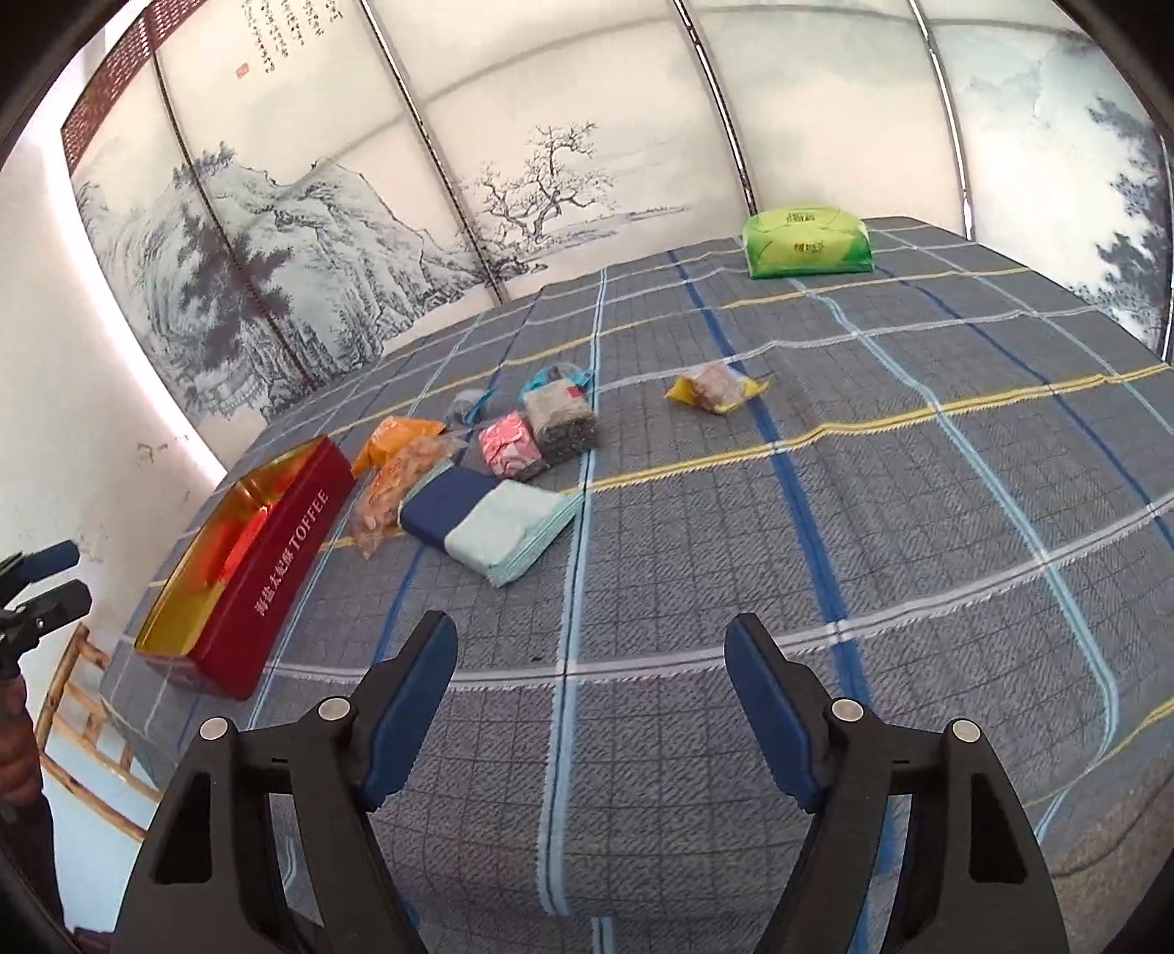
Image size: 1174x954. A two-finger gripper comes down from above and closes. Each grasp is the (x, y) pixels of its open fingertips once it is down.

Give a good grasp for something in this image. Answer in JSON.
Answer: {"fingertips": [[666, 393], [752, 414]]}

